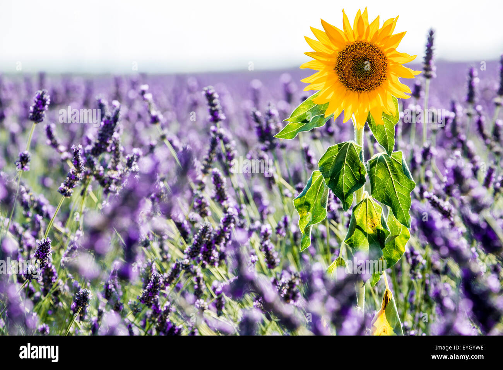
Prompt: Range to the green leaf at (311, 207)? Report lengths in centimeters. Format: JSON
Response: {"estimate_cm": 61.9}

Prompt: Distance of the surface at (248, 269) from the lens? Report lengths in centimeters. Format: JSON
Response: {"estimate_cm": 72.2}

Prompt: nearer the camera? the lavender flower spike at (429, 57) or the sunflower stem at (358, 199)
Format: JSON
Response: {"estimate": "sunflower stem"}

Prompt: How far does the camera sit from the surface at (347, 67)? Report lengths in centimeters. Format: JSON
Response: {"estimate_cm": 57.4}

